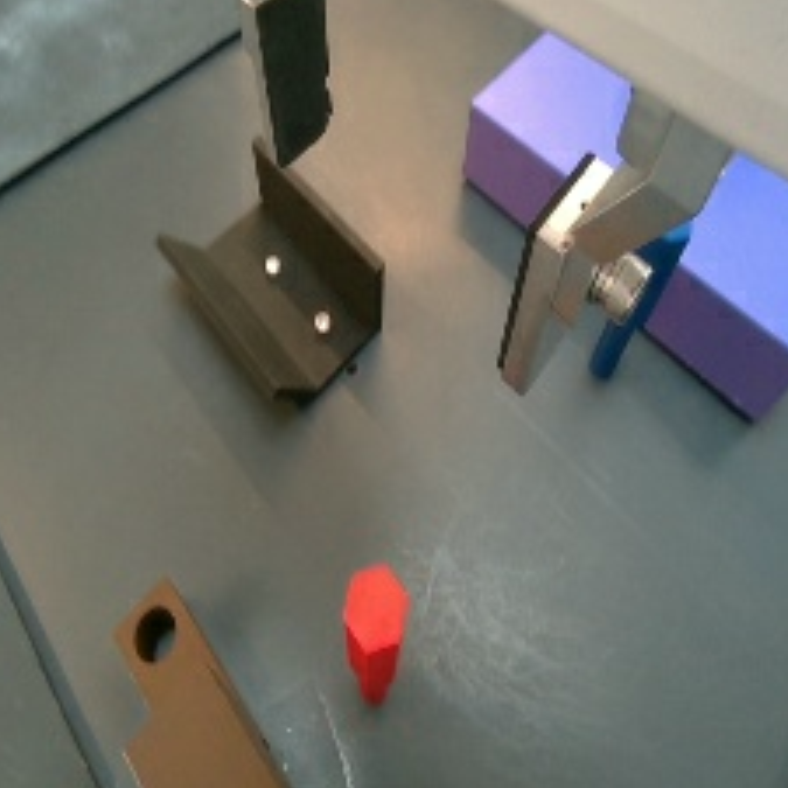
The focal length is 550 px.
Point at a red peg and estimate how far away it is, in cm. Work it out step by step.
Location: (372, 628)
Edges: (344, 635), (404, 635)
Span in pixels = 404 − 344 = 60 px
Physical span ≈ 2.1 cm
Depth = focal length × physical span ÷ span in pixels = 550 × 2.1 ÷ 60 = 19.2 cm
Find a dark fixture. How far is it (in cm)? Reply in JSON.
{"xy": [278, 292], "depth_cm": 36.4}
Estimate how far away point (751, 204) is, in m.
0.335
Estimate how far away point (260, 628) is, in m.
0.281
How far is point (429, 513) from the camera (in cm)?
30.7
